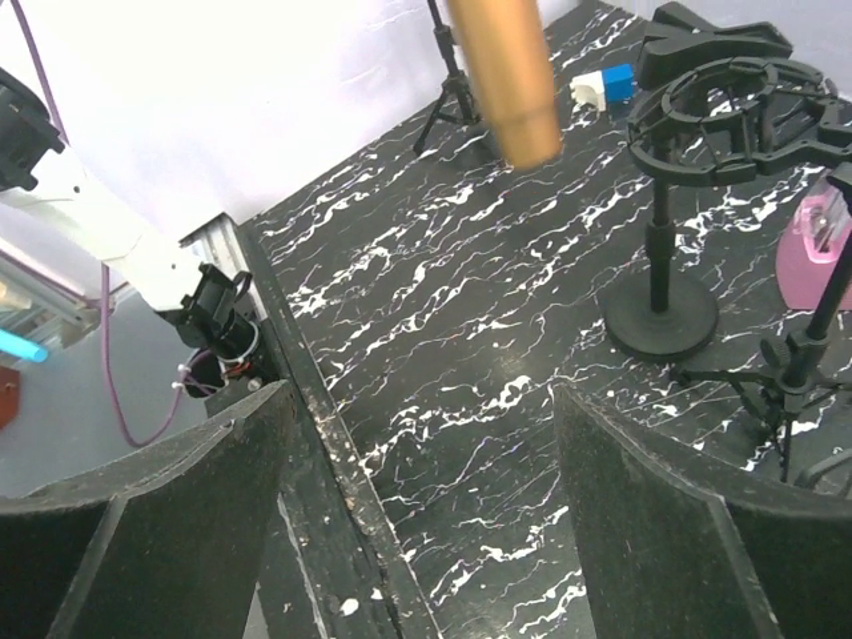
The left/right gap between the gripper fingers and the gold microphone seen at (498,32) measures 2.8 centimetres right.
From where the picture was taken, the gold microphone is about 19.4 centimetres away.
